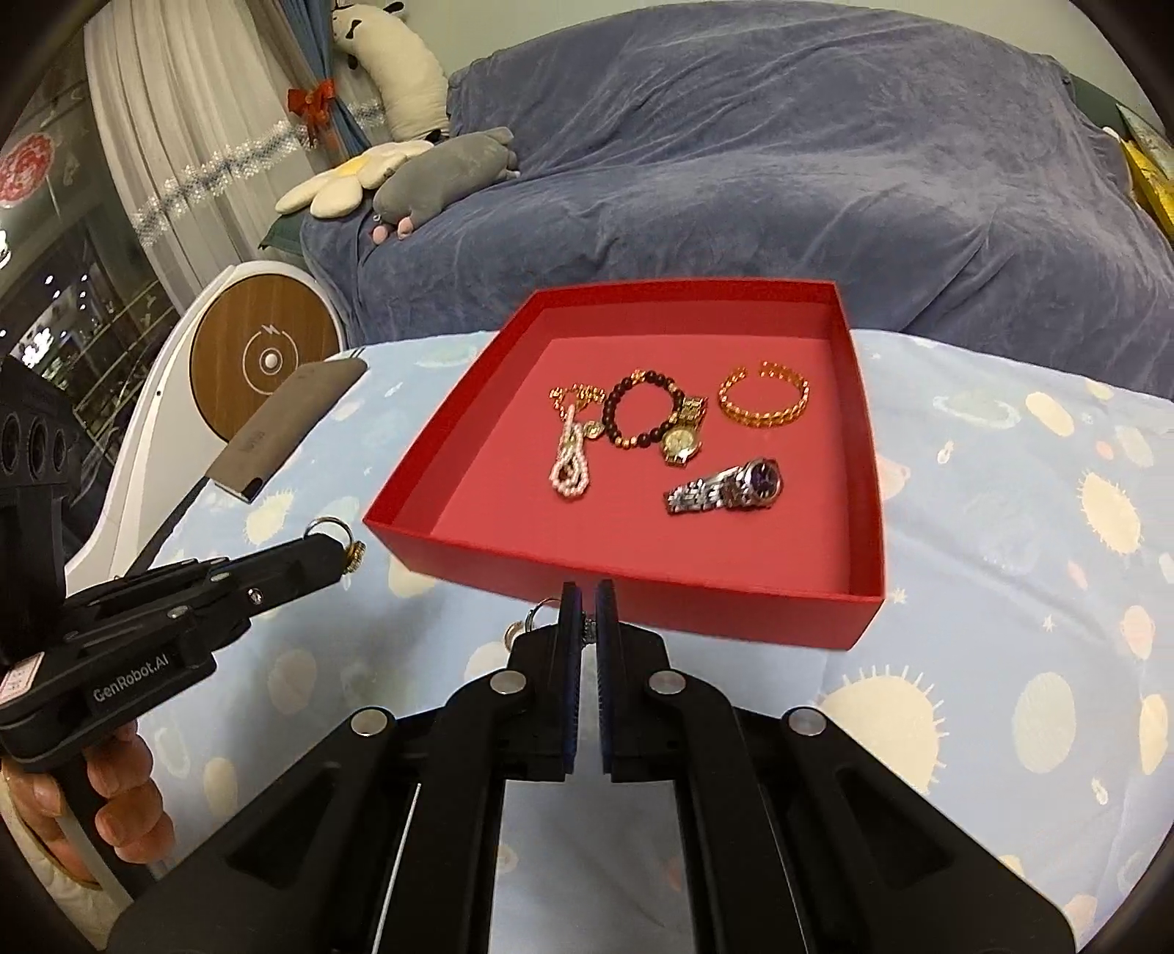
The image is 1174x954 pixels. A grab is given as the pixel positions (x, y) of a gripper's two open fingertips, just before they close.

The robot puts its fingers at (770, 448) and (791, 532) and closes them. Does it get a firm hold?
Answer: No

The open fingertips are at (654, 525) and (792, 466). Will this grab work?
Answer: Yes

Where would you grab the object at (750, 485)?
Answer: [[729, 451], [738, 536]]

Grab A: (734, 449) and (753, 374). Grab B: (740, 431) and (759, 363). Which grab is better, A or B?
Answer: B

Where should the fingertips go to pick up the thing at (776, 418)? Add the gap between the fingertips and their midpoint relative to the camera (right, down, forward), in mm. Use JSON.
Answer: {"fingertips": [[726, 441], [746, 359]], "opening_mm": 85, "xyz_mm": [96, -52, 277]}

